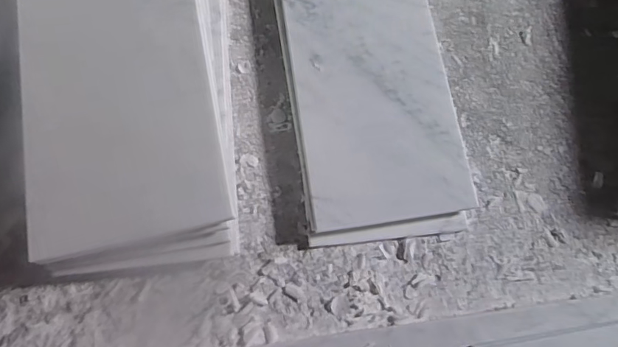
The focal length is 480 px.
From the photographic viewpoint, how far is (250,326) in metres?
0.434

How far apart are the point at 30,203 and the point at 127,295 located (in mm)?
121

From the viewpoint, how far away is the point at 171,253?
40.7 centimetres

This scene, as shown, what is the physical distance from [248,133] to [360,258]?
0.536 ft

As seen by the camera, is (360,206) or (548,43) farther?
(548,43)

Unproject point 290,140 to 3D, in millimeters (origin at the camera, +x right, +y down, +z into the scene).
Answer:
(-17, -33, 467)

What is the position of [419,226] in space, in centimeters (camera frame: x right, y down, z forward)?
(10.5, 4.9, 44.8)

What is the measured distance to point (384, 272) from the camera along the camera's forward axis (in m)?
0.444

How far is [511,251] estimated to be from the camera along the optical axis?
453 millimetres

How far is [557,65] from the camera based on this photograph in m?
0.502

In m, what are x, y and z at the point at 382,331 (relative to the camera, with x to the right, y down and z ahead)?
(0.066, 0.139, 0.428)

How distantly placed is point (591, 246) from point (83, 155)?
18.26 inches

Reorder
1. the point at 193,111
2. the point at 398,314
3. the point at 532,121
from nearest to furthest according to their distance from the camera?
the point at 193,111 < the point at 398,314 < the point at 532,121

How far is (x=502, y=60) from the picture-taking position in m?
0.504

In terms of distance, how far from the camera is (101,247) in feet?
1.270

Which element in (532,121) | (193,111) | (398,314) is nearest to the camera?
(193,111)

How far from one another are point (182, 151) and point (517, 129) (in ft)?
1.094

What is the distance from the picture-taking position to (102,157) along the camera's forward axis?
15.24 inches

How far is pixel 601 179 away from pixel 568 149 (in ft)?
0.140

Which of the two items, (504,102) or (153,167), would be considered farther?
(504,102)

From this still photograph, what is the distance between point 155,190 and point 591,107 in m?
0.444

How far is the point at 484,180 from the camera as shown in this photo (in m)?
0.469

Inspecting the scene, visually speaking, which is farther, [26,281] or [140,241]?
[26,281]
